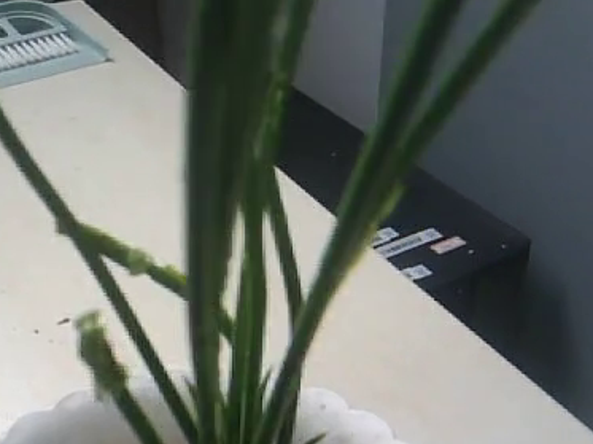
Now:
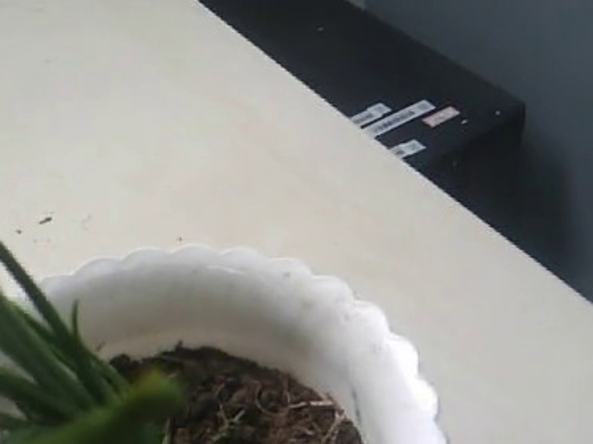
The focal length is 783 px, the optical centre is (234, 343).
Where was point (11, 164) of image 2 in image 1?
[33, 263]
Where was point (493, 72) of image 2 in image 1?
[500, 206]
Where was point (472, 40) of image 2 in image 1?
[481, 175]
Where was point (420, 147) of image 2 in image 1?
[427, 272]
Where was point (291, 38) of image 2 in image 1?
[306, 159]
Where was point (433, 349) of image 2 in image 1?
out of view
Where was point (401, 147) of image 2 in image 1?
[409, 270]
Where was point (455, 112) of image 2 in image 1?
[461, 242]
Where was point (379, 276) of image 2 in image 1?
[400, 405]
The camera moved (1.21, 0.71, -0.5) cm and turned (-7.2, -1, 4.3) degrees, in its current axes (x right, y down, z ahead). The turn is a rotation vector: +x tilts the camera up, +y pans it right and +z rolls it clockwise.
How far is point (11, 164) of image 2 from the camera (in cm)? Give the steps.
Same point in image 1: (33, 263)
Lens distortion: small
With the camera's turn undone = (33, 263) rotated by (7.2, 1, -4.3) degrees = (34, 178)
Disparity in x = 34 - 11 = 23 px
Pixels from centre = 34 - 234 = -200 px
Depth = (focal length × move right - pixels from centre × move ahead) / disparity = (783 × 1.21 - (-200) × (-0.5)) / 23 = (947.43 - 100) / 23 = 847.43 / 23 = 36.8 cm
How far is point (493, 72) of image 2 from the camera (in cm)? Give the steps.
Same point in image 1: (500, 206)
Lens distortion: small
With the camera's turn undone = (500, 206) rotated by (7.2, 1, -4.3) degrees = (509, 79)
Disparity in x = 509 - 493 = 16 px
Pixels from centre = 509 - 234 = 275 px
Depth = (focal length × move right - pixels from centre × move ahead) / disparity = (783 × 1.21 - 275 × (-0.5)) / 16 = (947.43 - (-137.5)) / 16 = 1084.93 / 16 = 67.8 cm
